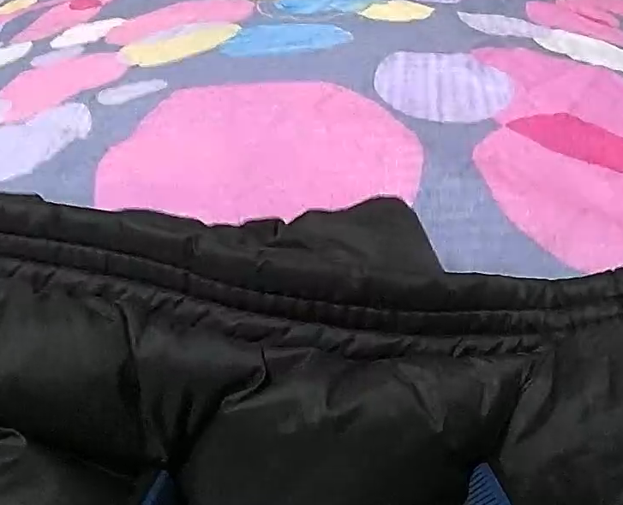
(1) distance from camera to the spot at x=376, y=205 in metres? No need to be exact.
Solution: The distance between the lens and the spot at x=376, y=205 is 0.16 m.
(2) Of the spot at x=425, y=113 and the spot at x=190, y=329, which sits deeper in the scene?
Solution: Looking at the spot at x=425, y=113 and the spot at x=190, y=329, the one further back is the spot at x=425, y=113.
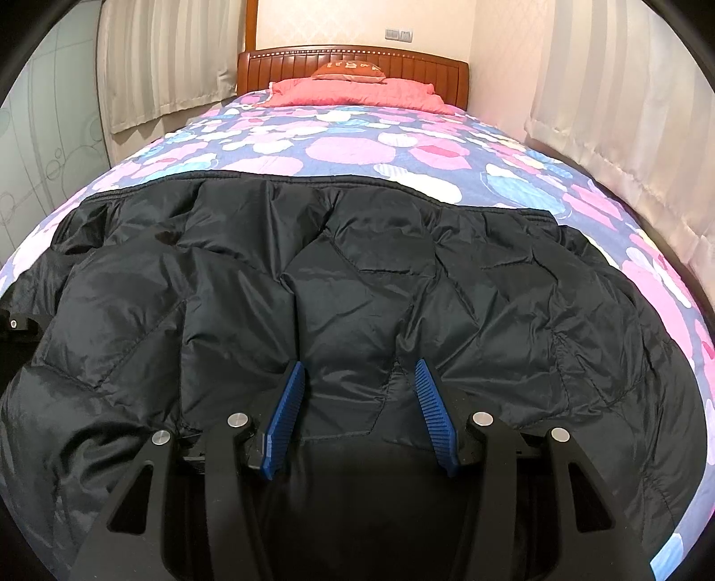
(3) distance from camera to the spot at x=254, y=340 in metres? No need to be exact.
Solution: The distance between the lens and the spot at x=254, y=340 is 0.13 m.
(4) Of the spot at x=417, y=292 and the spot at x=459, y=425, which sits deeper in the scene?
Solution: Looking at the spot at x=417, y=292 and the spot at x=459, y=425, the one further back is the spot at x=417, y=292.
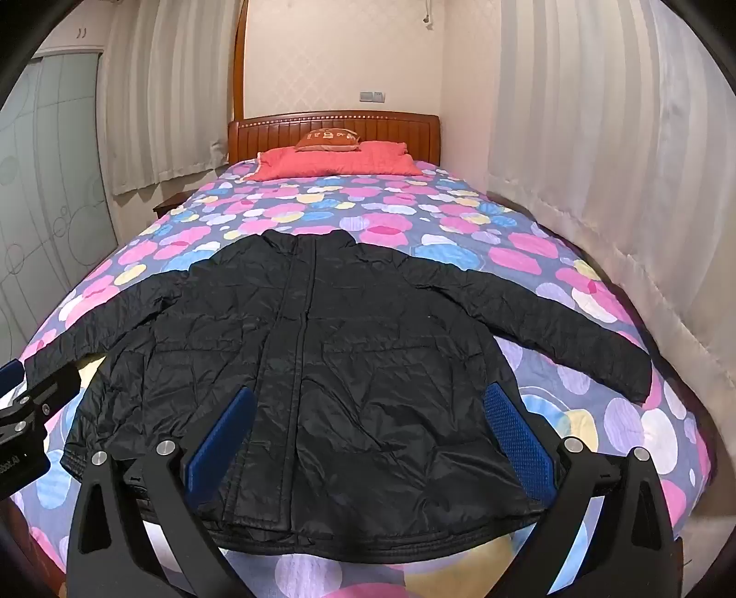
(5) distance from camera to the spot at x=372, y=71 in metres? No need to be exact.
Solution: The distance between the lens and the spot at x=372, y=71 is 1.42 m.
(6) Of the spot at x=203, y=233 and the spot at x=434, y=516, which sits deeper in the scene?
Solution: Looking at the spot at x=203, y=233 and the spot at x=434, y=516, the one further back is the spot at x=203, y=233.
